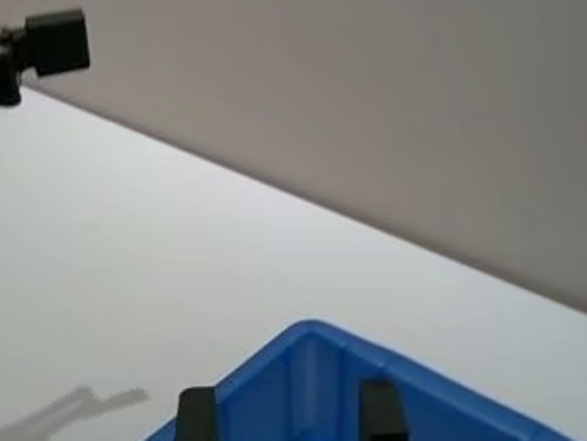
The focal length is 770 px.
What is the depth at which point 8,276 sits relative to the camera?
542mm

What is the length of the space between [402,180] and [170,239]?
177 millimetres

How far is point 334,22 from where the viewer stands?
54.4cm

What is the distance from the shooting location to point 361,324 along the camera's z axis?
494mm

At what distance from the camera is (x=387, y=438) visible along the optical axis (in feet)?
0.516

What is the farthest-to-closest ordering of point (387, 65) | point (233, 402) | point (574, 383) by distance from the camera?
point (387, 65) > point (574, 383) > point (233, 402)

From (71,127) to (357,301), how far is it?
35.1cm

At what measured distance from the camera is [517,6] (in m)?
0.458

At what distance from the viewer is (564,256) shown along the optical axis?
0.507m

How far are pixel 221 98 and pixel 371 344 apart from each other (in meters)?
0.335

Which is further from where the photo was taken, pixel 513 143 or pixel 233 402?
pixel 513 143

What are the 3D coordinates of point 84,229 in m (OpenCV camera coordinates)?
(-0.160, 0.007, 0.584)

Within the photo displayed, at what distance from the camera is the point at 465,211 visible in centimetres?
54.1

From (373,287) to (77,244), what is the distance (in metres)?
0.222

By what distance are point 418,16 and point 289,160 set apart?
173 millimetres

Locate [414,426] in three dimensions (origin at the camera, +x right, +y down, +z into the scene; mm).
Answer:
(56, 96, 360)

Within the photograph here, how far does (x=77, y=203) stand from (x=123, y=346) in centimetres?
17.2

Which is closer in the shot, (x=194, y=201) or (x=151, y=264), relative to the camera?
(x=151, y=264)

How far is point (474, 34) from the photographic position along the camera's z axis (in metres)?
0.483

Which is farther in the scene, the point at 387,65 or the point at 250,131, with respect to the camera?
the point at 250,131

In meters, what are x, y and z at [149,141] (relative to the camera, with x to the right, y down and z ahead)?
(-0.131, -0.072, 0.691)

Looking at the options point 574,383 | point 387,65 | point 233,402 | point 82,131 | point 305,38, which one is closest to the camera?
point 233,402

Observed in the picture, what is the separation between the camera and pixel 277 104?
24.03 inches
